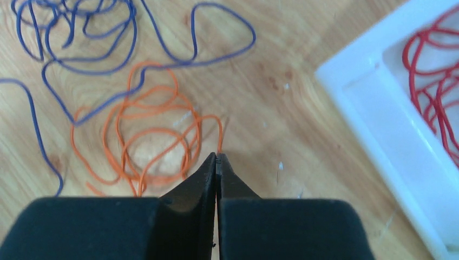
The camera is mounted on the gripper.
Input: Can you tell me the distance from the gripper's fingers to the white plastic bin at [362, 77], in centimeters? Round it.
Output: About 9 cm.
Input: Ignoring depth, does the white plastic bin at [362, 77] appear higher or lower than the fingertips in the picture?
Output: Higher.
